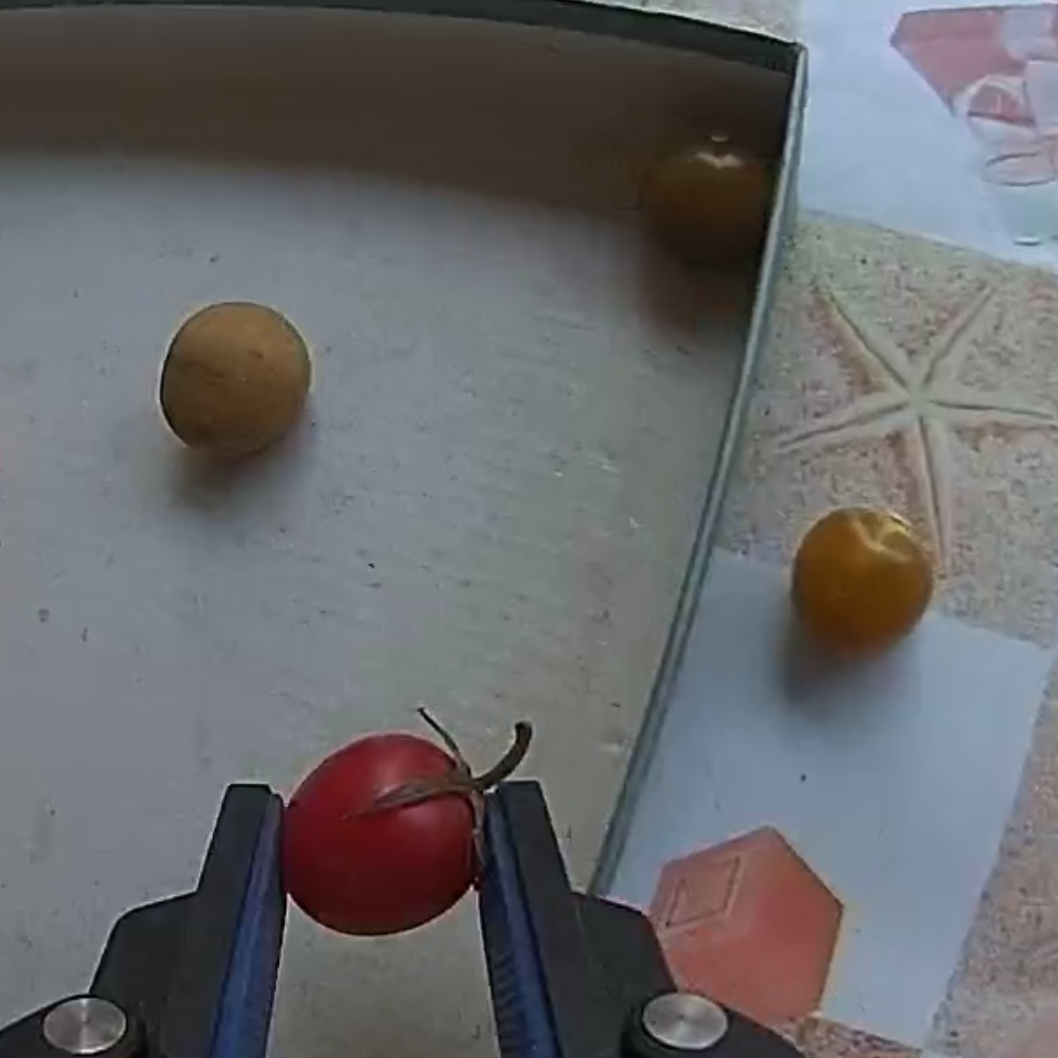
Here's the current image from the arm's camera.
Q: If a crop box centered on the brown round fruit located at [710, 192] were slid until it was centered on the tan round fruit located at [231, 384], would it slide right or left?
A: left
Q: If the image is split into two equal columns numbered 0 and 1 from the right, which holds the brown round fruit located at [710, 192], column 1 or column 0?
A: column 0
